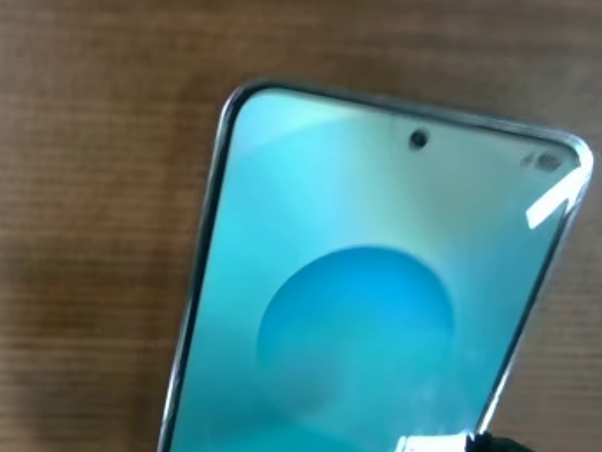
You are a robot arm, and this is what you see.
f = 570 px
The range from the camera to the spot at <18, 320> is 106 mm.
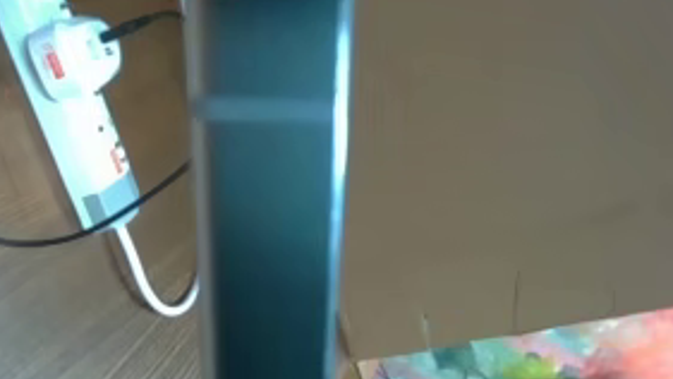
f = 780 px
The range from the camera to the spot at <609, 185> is 889 mm.
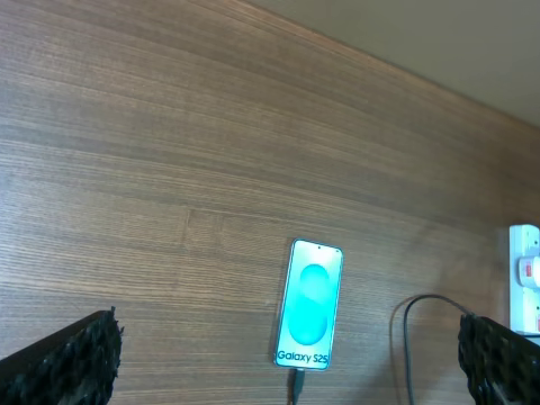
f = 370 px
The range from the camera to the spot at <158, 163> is 406 mm.
